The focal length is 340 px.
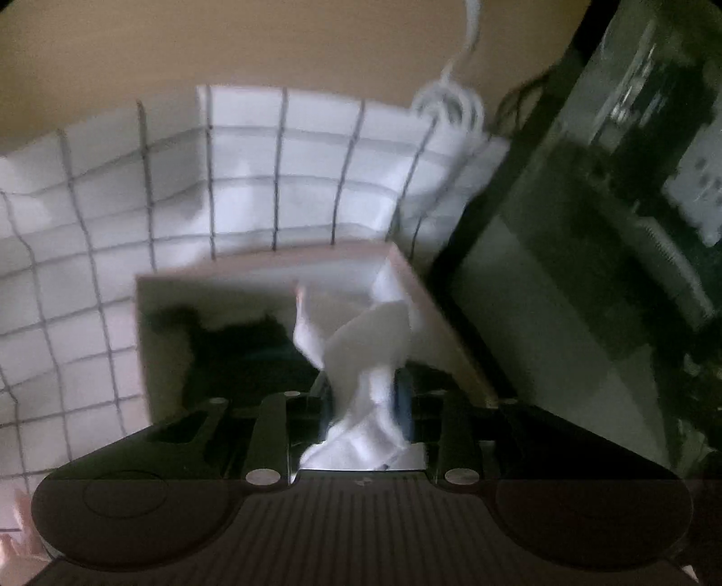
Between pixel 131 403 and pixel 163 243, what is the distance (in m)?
0.12

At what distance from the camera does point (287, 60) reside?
0.533 feet

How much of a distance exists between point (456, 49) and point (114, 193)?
0.814ft

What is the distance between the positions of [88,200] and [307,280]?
0.17 meters

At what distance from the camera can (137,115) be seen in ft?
0.44

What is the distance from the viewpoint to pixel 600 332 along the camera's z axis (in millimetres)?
198

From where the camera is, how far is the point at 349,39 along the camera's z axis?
165mm

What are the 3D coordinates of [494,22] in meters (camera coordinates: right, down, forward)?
(0.098, -0.207, 0.177)

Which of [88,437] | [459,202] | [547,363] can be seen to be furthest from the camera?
[459,202]

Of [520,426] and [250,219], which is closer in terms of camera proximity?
[520,426]

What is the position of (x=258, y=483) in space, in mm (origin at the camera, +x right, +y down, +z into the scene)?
(-21, 36, 58)

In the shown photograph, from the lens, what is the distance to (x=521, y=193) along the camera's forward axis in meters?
0.23

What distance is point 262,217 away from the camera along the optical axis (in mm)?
240

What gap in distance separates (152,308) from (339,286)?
14.9 cm

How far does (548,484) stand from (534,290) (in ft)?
0.70

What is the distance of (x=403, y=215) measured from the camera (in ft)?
0.90

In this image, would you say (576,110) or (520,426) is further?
(576,110)

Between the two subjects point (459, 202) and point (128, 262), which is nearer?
point (128, 262)

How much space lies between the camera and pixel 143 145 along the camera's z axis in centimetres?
14.8

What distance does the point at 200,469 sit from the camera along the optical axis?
2.27 inches

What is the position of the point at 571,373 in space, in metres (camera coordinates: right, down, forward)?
(0.157, 0.056, 0.217)

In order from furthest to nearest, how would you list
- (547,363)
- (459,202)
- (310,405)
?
(459,202) → (547,363) → (310,405)

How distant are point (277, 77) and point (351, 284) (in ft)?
0.57
